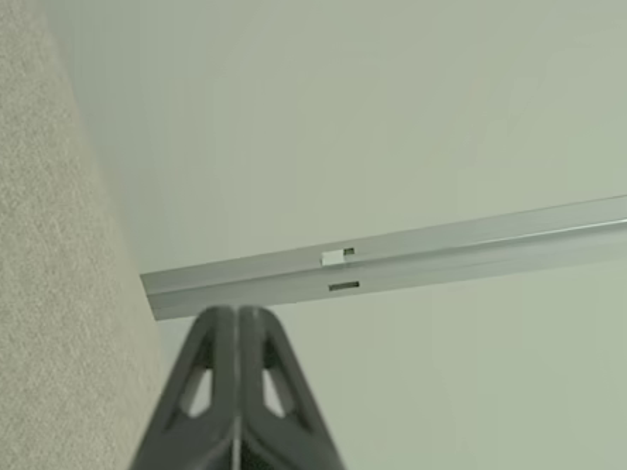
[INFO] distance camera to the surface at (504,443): 90 centimetres.
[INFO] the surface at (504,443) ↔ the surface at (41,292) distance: 75 centimetres.
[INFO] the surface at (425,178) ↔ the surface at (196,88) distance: 25 centimetres.
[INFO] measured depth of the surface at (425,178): 74 centimetres.
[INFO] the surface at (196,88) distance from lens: 70 centimetres.
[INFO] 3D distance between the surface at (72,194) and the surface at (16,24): 9 centimetres.
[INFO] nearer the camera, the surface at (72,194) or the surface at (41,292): The surface at (41,292).
